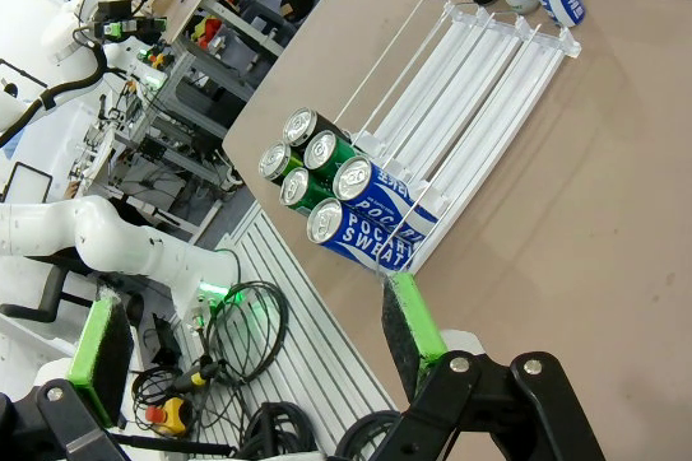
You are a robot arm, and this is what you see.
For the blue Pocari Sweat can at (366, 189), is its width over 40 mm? Yes.
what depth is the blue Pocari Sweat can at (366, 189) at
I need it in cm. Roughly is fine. It's roughly 47 cm from the lens.
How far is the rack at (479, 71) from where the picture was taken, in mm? I'd say 588 mm.
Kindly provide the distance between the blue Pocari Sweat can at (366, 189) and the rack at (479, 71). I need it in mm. 266 mm or so.
